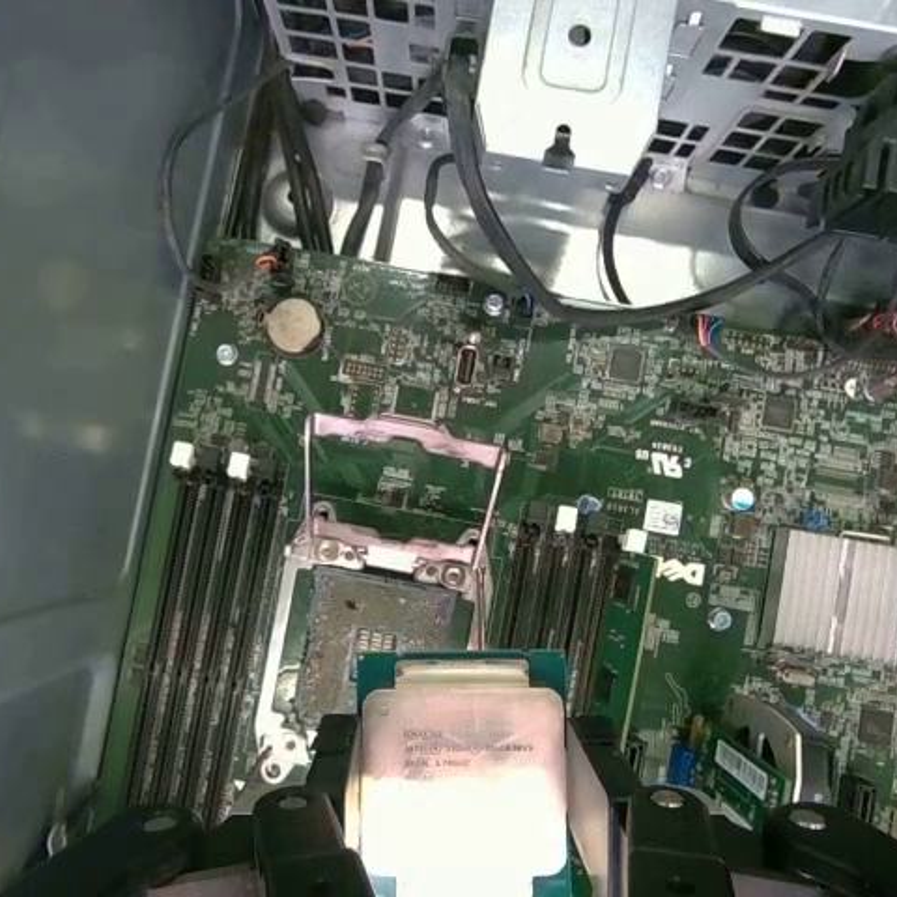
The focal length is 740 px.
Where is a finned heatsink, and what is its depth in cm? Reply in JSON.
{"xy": [838, 593], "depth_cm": 25.6}
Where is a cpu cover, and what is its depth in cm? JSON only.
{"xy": [412, 436], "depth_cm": 26.8}
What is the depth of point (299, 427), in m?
0.273
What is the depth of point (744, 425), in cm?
27.0
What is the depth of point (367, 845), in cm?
15.1
